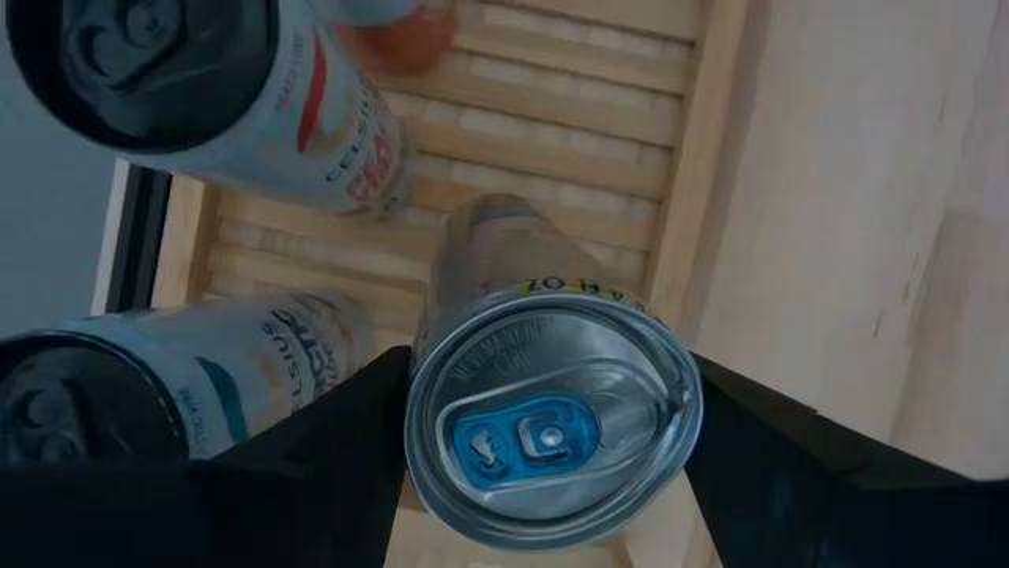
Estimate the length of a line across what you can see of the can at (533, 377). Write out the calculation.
Physical span ≈ 4.8 cm
Endpoints: (423, 501), (617, 285)
Apparent span = √((617 - 423)² + (501 - 285)²) = 290 px
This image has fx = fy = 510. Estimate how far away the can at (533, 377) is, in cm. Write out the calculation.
Depth = focal length · physical span / apparent span = 510 · 4.8 / 290 = 8.4 cm
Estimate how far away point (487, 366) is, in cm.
8.2
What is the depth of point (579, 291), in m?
0.081
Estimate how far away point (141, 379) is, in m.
0.109
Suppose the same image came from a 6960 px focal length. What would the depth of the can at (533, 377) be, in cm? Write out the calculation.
Depth = focal length · physical span / apparent span = 6960 · 4.8 / 290 = 115.2 cm
